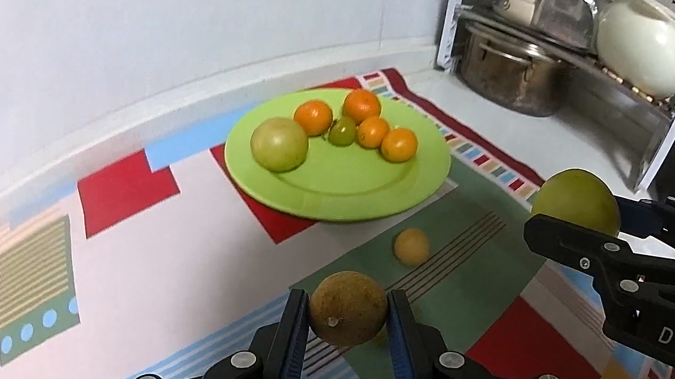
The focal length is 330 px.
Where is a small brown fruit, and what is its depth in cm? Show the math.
Location: (349, 304)
Edges: (309, 309), (387, 309)
Size in pixels = 387 − 309 = 78 px
Actual size ≈ 2.6 cm
Depth = focal length × actual size / size in pixels = 330 × 2.6 / 78 = 11.0 cm
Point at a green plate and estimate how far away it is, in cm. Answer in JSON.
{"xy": [340, 183], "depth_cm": 29.1}
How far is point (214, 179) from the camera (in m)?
0.293
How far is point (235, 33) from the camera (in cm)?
31.1
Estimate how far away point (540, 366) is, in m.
0.181
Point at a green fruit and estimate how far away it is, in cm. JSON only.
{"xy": [574, 196], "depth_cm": 12.4}
